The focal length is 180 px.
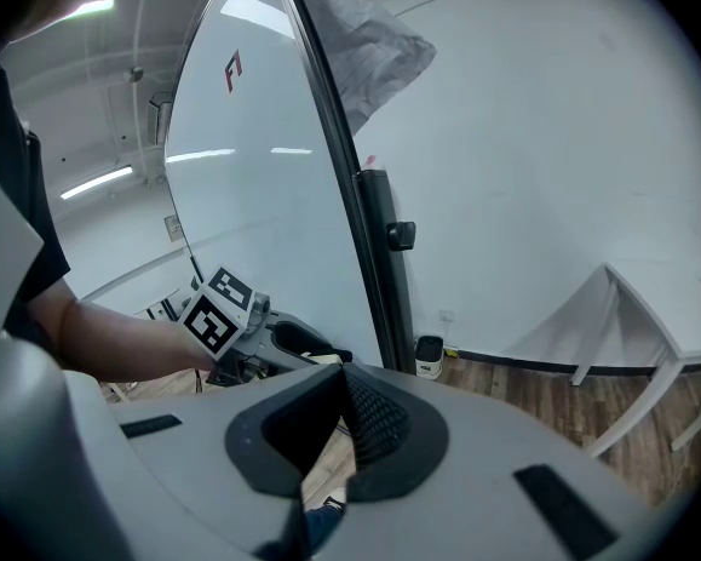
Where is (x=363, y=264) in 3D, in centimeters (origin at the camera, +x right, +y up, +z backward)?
(1.3, 1.6, -18.1)

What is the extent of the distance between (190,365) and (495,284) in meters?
1.184

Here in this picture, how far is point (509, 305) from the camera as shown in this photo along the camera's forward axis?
830mm

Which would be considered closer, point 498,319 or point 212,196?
point 212,196

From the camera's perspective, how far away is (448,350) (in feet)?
3.849

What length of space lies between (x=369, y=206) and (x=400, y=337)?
0.443 ft

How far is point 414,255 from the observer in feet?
3.387

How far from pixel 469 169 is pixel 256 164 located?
2.921ft

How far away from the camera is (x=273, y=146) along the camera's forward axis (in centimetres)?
17.8

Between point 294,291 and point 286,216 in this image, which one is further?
point 294,291

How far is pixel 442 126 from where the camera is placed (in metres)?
0.642

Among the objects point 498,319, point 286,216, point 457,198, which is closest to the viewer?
point 286,216

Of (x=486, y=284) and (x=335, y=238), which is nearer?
(x=335, y=238)

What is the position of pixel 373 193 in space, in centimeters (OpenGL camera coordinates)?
(1.8, 6.8, -13.3)

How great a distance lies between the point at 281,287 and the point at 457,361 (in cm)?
130.9

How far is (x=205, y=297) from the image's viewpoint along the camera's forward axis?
0.504 ft

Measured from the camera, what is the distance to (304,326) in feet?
0.932

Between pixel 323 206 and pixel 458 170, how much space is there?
0.864 m

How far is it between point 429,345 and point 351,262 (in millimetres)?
1202

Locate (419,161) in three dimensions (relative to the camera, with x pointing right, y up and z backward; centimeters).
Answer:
(34.7, 58.5, -78.3)

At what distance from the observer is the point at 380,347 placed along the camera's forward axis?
0.224 meters

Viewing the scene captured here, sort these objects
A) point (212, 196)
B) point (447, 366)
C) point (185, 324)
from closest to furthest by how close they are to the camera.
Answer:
point (185, 324) < point (212, 196) < point (447, 366)

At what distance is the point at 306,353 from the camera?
27.5 cm
